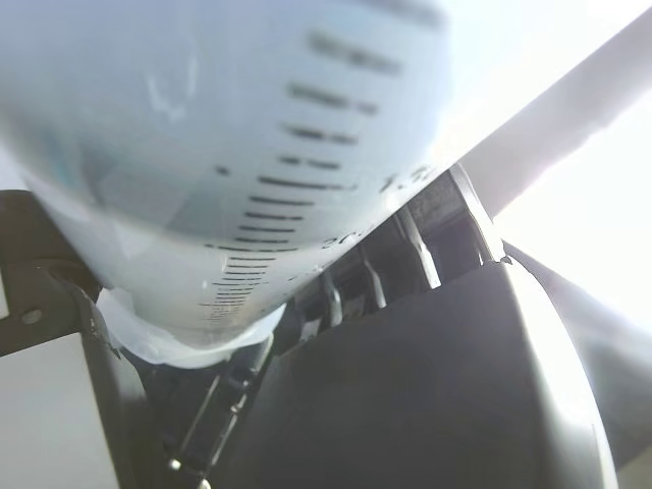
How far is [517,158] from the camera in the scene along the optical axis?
48.1 cm

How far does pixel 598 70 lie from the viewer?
1.237 feet

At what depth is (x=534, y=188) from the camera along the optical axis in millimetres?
500

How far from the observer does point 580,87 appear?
0.40m

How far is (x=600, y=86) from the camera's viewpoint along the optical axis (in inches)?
15.24

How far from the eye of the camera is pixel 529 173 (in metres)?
0.49
